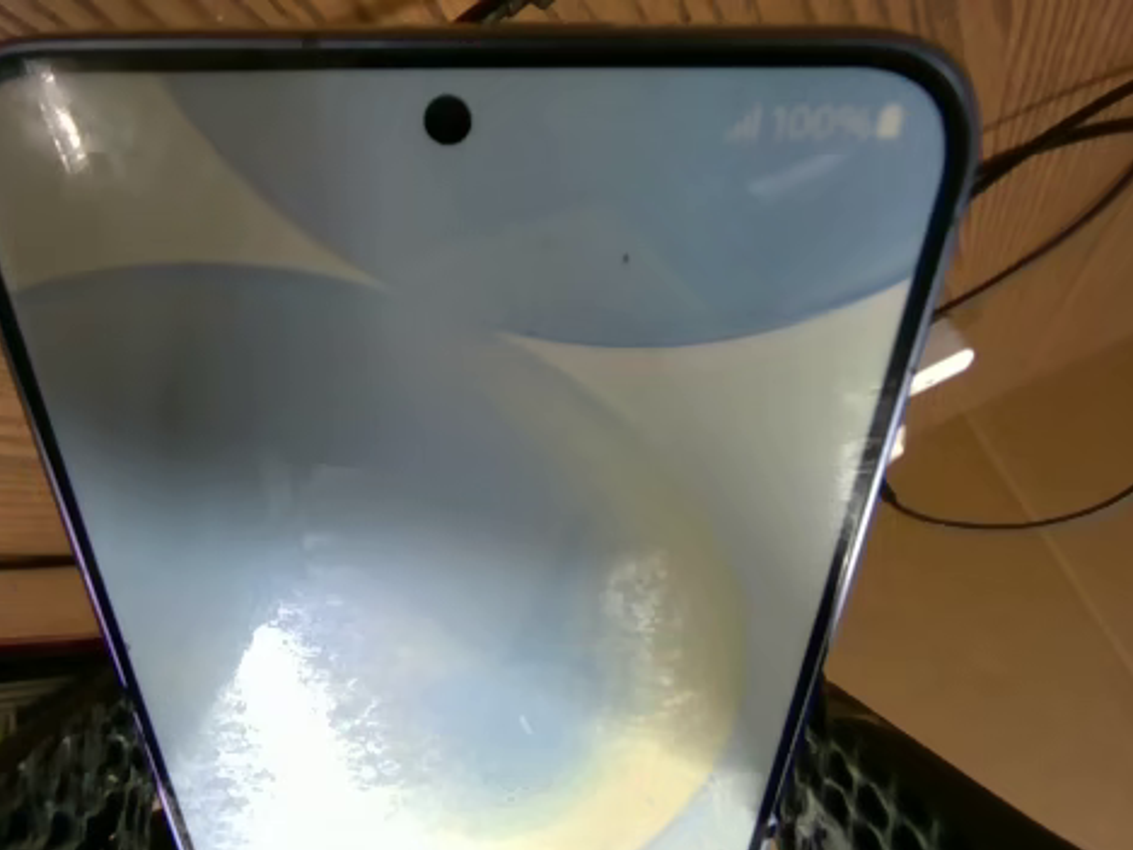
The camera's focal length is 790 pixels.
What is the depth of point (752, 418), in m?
0.066
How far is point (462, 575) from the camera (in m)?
0.075
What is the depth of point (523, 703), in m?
0.084
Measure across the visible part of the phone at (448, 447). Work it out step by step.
True size ≈ 7.4 cm
Endpoints: (40, 446), (883, 450)
Apparent size = √((883 - 40)² + (450 - 446)²) = 843 px
